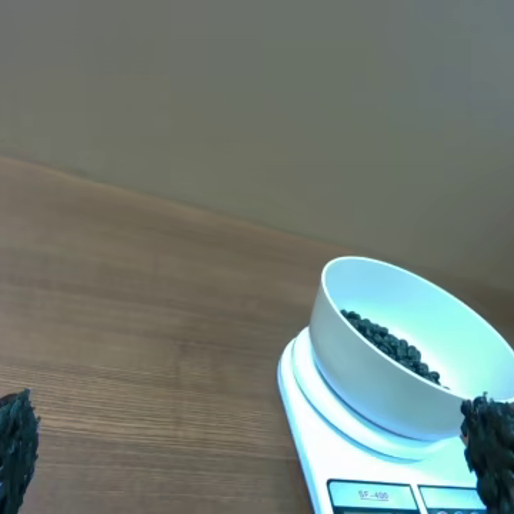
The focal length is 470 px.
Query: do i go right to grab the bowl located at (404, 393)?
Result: yes
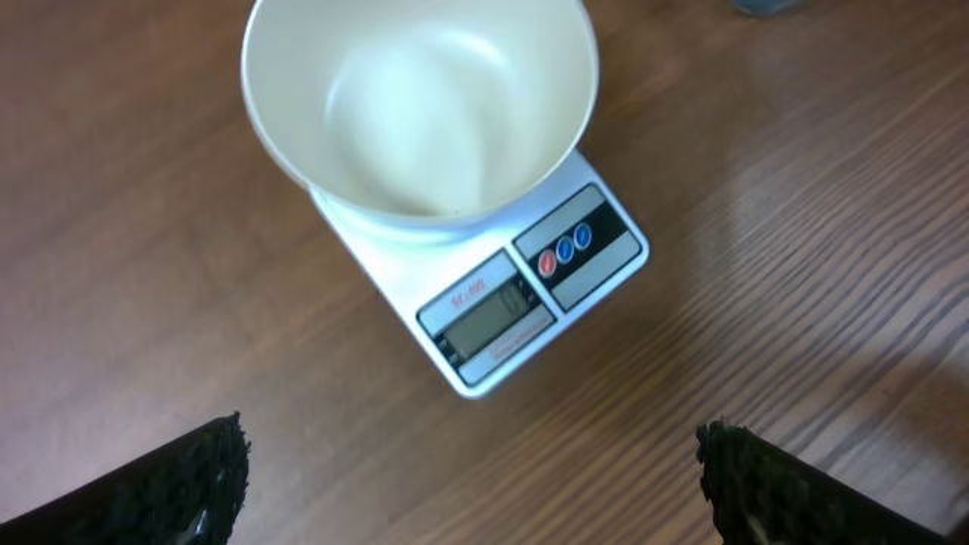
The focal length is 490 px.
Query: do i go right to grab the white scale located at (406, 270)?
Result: no
